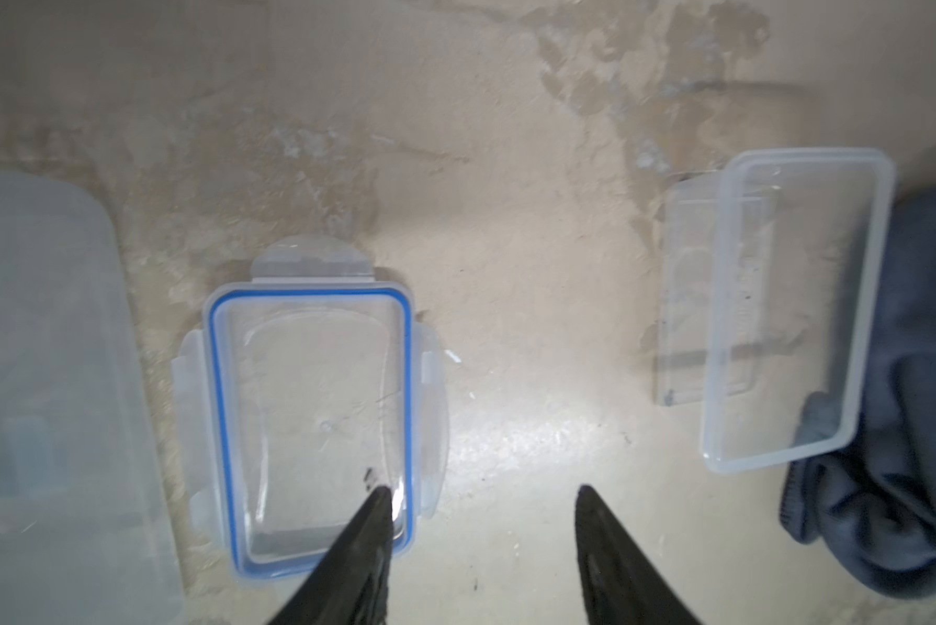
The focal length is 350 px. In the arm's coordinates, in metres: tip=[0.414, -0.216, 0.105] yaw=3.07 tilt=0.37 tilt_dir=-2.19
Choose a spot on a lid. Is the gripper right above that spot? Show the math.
Lid: at (89, 562)
Going straight down, the gripper lands at: (454, 388)
Error right in the picture ≈ -0.158 m
Error up in the picture ≈ -0.061 m
Picture right, in the arm's axes = (cos(yaw), sin(yaw)) = (cos(3.07), sin(3.07)) = (-0.997, 0.072)
Picture up, in the arm's axes = (-sin(yaw), cos(yaw)) = (-0.072, -0.997)
Move = error right × picture right + error up × picture up = -0.158 × (-0.997, 0.072) + (-0.061) × (-0.072, -0.997) = (0.162, 0.049) m
Target = tip + move = (0.414, -0.216) + (0.162, 0.049) = (0.576, -0.167) m
Length of the move = √(0.162² + 0.049²) = 0.169 m
Lined up (within 0.02 m)? 0.169 ≥ 0.02, so no
